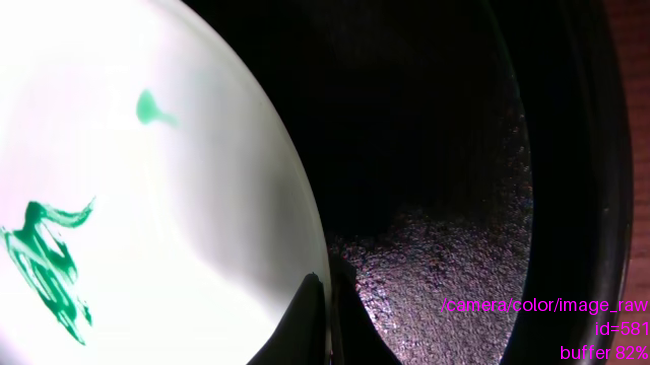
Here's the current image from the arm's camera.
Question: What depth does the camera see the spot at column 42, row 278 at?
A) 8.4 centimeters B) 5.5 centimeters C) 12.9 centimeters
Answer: C) 12.9 centimeters

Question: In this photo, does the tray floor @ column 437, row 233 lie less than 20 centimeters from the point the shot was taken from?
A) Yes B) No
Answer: A) Yes

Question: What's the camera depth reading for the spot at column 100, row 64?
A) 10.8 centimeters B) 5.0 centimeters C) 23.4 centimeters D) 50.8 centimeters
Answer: A) 10.8 centimeters

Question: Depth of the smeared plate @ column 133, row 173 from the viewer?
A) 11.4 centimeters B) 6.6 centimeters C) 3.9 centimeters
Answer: A) 11.4 centimeters

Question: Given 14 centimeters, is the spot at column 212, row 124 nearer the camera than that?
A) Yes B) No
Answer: A) Yes

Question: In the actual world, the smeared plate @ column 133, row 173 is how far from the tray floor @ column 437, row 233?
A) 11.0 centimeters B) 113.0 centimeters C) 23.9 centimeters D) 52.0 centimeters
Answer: A) 11.0 centimeters

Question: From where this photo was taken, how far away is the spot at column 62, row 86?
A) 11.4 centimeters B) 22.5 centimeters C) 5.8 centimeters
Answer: A) 11.4 centimeters

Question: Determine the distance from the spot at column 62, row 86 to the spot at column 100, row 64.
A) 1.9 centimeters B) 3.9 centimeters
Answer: A) 1.9 centimeters

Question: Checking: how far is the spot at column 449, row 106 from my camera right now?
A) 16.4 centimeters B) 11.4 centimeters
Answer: B) 11.4 centimeters

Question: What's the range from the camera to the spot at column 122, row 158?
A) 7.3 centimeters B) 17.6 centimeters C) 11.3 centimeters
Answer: C) 11.3 centimeters

